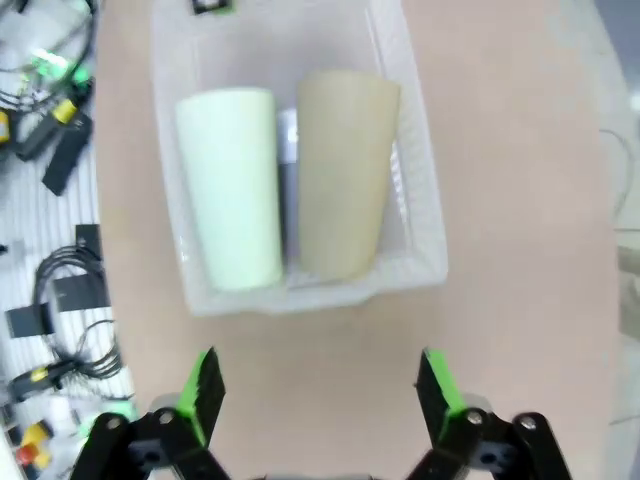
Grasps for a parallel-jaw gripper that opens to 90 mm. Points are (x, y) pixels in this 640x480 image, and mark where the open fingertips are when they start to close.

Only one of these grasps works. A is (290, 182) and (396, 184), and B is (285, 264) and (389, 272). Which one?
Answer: A

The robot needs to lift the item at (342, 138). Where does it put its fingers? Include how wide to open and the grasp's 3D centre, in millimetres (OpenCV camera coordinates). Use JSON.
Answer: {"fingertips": [[289, 183], [398, 183]], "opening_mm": 90, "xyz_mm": [19, -56, 293]}

